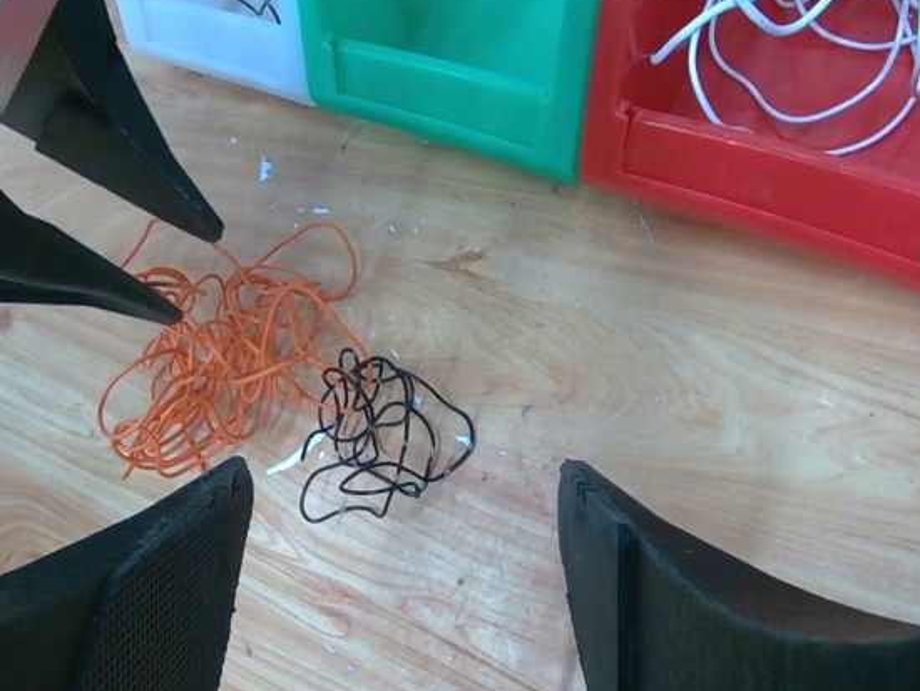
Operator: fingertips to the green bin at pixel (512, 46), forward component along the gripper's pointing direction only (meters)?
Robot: 0.217
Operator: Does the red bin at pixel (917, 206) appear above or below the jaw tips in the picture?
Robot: above
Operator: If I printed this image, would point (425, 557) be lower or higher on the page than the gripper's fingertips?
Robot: lower
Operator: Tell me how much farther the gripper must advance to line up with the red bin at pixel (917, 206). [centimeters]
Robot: 7.7
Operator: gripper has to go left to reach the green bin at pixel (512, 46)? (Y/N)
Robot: N
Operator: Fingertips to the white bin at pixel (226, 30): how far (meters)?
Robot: 0.247
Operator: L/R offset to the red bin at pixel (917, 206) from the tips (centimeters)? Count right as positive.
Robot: 13.3
